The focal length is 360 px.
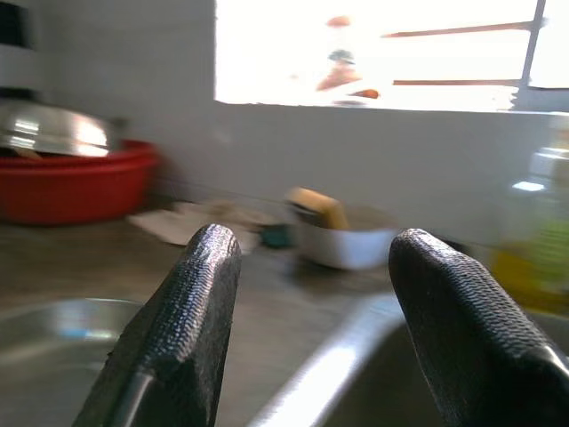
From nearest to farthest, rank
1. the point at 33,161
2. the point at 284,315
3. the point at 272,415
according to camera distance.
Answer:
the point at 272,415 < the point at 284,315 < the point at 33,161

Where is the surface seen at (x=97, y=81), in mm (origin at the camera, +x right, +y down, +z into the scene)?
(-424, -289, 815)

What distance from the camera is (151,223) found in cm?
56.8

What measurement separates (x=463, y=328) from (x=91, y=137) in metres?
0.608

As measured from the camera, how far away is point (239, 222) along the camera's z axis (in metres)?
0.557

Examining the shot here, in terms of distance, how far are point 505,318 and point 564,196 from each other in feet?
1.096

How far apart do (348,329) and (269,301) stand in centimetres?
8.2

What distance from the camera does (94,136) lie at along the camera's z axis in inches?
22.15

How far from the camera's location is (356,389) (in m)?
0.260

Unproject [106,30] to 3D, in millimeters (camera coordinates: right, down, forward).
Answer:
(-394, -394, 795)

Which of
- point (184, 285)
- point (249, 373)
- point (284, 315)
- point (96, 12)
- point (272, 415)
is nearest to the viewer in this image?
point (184, 285)

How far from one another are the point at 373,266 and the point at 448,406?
0.350m

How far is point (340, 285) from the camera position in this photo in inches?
14.72

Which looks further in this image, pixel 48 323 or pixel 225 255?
pixel 48 323

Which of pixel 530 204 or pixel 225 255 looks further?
pixel 530 204

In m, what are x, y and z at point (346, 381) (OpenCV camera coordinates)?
(0.043, 0.117, 0.243)

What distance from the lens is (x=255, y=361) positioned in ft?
0.855

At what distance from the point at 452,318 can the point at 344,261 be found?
0.338 m

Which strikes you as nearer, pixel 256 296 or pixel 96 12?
pixel 256 296

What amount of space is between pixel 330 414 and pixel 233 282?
0.181 meters

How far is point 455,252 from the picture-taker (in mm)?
81

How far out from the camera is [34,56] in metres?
0.907

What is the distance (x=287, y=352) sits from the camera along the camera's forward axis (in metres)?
0.269
